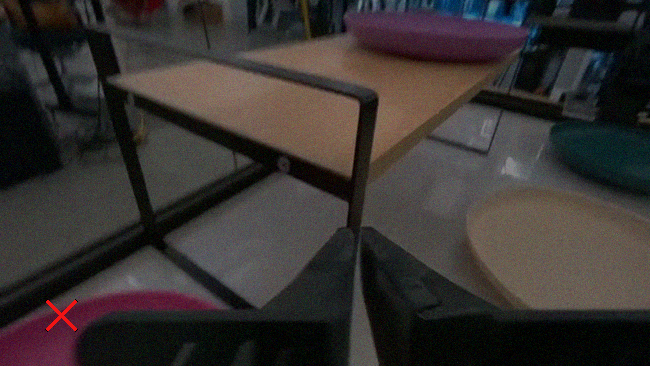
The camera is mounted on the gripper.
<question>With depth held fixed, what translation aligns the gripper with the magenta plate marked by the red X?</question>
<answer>Roughly 19.3 cm to the left and 10.4 cm down.</answer>
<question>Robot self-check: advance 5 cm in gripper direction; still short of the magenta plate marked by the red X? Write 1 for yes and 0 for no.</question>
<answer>1</answer>
